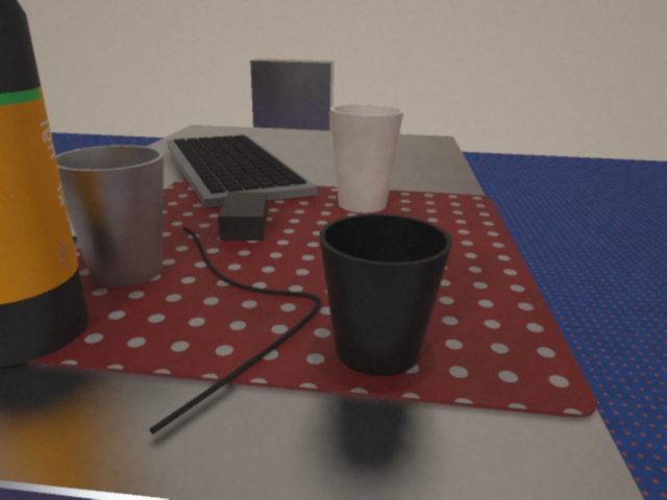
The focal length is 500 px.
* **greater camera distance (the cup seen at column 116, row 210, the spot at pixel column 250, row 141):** the spot at pixel column 250, row 141
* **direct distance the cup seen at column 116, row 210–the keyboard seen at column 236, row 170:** 28.8 cm
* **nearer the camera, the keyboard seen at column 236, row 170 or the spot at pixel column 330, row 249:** the spot at pixel column 330, row 249
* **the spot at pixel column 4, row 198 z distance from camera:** 26.1 cm
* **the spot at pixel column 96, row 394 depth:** 27.5 cm
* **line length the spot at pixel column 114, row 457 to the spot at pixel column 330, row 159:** 58.4 cm
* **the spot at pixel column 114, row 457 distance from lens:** 23.5 cm
